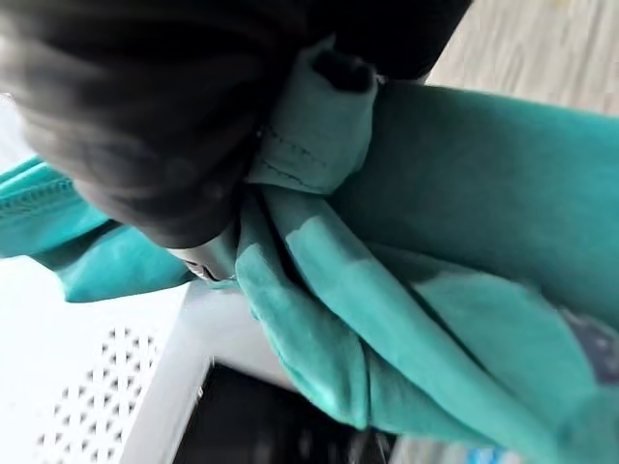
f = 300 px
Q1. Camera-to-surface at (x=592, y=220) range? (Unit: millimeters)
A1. around 81 millimeters

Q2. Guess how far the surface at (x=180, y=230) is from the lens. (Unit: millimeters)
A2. around 80 millimeters

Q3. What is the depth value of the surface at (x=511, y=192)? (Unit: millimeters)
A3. around 82 millimeters

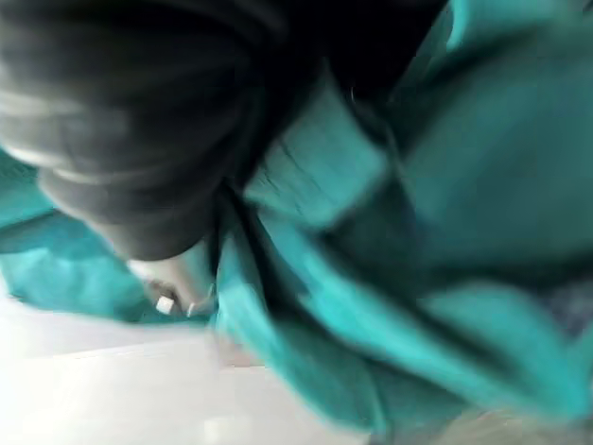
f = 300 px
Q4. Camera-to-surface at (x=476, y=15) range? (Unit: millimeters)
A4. around 67 millimeters

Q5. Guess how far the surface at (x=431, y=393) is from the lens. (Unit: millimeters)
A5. around 79 millimeters

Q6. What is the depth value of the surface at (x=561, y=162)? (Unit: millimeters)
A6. around 78 millimeters

